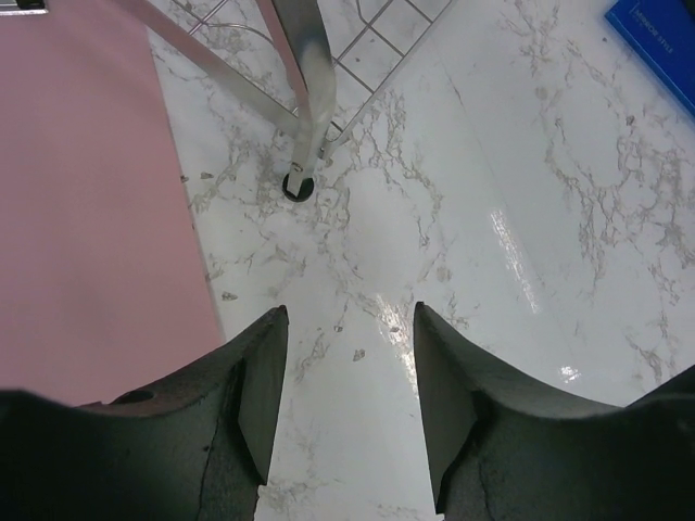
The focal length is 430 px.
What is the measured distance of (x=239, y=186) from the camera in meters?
0.32

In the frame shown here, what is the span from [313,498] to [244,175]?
239 mm

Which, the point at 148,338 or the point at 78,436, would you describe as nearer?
the point at 78,436

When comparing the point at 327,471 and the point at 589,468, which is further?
the point at 327,471

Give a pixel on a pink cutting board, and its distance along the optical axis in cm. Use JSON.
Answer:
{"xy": [87, 216], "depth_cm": 28.7}

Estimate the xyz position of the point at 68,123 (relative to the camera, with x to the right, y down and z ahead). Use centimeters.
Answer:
(-19.8, -9.7, 29.3)

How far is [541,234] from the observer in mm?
364

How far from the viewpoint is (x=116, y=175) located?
0.968 ft

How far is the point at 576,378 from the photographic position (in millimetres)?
354

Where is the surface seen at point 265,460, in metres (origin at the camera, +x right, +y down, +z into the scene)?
(-0.023, 0.052, 0.111)

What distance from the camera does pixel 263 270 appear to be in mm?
312

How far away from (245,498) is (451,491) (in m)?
0.04

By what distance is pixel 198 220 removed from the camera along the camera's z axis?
307 mm

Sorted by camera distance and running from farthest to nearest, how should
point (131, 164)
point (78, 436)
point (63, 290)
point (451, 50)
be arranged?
point (451, 50)
point (131, 164)
point (63, 290)
point (78, 436)

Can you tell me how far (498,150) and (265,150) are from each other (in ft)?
0.65

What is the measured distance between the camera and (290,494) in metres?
0.30

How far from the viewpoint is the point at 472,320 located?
0.34 metres

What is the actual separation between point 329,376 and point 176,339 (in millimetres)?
110
